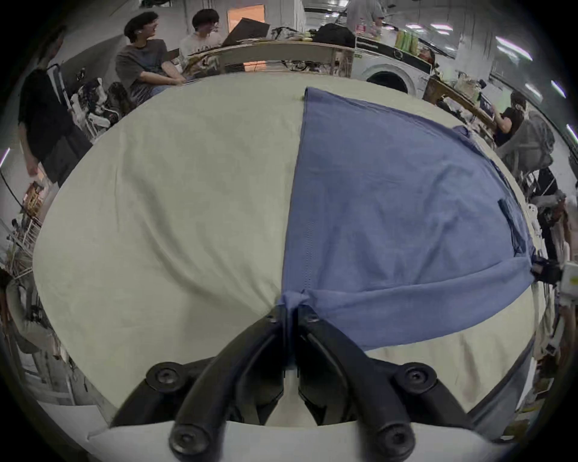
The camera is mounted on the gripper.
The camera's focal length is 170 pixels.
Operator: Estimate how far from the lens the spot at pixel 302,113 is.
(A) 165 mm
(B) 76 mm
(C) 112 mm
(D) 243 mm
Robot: (D)
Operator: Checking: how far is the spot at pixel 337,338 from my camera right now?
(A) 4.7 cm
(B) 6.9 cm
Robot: (B)
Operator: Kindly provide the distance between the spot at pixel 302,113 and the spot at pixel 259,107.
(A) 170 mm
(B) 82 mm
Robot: (B)
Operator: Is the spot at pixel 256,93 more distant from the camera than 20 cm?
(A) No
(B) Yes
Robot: (B)
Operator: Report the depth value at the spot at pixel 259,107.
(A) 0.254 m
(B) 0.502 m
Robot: (A)
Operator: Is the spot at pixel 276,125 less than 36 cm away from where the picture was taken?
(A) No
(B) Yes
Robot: (B)
